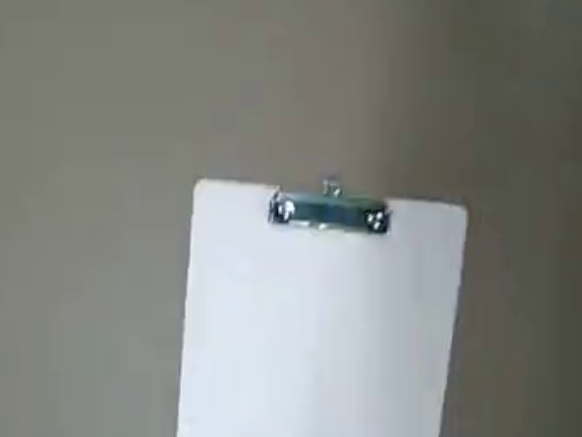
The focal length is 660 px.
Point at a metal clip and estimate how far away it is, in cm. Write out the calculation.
Location: (319, 210)
Edges: (273, 198), (388, 210)
Size in the image = √((388 − 273)² + (210 − 198)²) = 116 px
True size ≈ 9.3 cm
Distance from the camera = focal length × true size / size in the image = 660 × 9.3 / 116 = 52.9 cm
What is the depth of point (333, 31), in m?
0.512
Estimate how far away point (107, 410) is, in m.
0.550
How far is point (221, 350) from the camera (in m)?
0.544
